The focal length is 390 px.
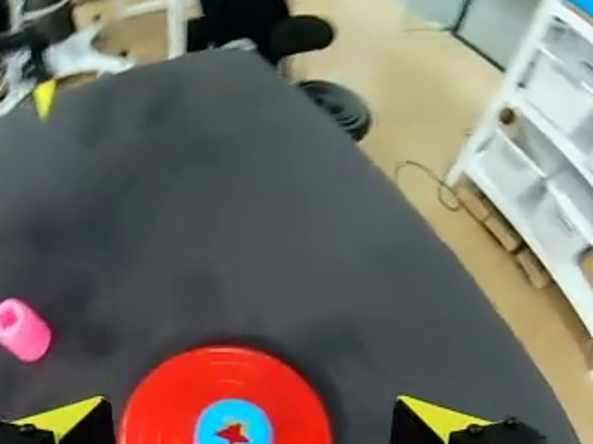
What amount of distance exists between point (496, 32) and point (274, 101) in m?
3.032

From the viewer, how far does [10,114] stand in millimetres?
458

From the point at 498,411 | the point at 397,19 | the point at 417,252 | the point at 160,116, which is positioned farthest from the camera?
the point at 397,19

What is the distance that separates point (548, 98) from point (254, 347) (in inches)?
54.03

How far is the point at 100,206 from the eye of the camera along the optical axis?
38.9 cm

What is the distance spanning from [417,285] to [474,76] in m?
2.584

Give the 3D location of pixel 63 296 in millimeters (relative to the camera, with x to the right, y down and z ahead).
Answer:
(-222, 66, 318)

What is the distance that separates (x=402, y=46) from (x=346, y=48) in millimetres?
495

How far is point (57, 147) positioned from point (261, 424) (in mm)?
416

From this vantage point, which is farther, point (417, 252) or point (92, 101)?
point (92, 101)

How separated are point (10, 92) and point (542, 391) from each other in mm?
2253

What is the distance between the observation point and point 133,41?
6.693ft

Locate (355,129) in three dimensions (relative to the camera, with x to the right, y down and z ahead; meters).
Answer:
(0.192, -0.304, 1.236)

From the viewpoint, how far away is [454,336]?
1.218ft

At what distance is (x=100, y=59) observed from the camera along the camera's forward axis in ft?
5.593

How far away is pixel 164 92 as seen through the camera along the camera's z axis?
528mm

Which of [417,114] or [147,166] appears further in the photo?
[417,114]

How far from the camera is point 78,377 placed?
0.277 m

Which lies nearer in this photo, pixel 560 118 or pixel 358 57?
pixel 560 118

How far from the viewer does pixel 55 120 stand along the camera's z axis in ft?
1.518

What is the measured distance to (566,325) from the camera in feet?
4.299

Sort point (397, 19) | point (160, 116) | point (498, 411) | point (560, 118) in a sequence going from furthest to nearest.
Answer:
point (397, 19) → point (560, 118) → point (160, 116) → point (498, 411)

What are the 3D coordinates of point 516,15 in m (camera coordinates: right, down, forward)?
(1.758, -1.690, 2.406)
